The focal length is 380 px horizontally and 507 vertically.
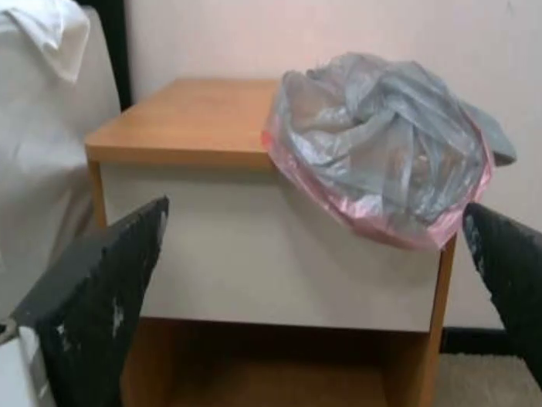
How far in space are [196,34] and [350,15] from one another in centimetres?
26.4

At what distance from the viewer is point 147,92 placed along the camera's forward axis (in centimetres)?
70.1

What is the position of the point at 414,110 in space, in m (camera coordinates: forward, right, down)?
(0.358, 0.139, -0.068)

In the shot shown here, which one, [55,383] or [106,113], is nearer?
[55,383]

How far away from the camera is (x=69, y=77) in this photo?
0.461m

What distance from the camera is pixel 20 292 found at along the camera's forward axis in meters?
0.381

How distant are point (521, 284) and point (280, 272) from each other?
334 mm

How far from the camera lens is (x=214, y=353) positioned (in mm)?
707

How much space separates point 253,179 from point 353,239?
11.5 centimetres

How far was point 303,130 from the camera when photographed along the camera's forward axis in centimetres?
34.2

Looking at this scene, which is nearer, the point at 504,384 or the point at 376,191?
the point at 376,191

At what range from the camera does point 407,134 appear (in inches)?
13.45

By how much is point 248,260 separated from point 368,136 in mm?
162

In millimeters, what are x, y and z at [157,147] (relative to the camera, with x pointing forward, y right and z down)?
(369, -109, -41)

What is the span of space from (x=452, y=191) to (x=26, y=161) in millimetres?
415

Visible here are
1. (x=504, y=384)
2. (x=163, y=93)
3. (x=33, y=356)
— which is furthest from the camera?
(x=504, y=384)

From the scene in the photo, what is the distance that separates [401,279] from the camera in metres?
0.402

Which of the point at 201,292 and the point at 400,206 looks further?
the point at 201,292

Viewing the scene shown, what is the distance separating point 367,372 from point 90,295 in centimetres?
65.4

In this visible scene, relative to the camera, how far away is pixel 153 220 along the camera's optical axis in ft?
0.368

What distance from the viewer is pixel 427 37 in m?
0.626

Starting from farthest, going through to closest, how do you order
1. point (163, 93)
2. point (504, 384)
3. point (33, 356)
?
1. point (504, 384)
2. point (163, 93)
3. point (33, 356)

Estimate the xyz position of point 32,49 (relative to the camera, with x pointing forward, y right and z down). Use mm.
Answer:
(429, -264, -129)
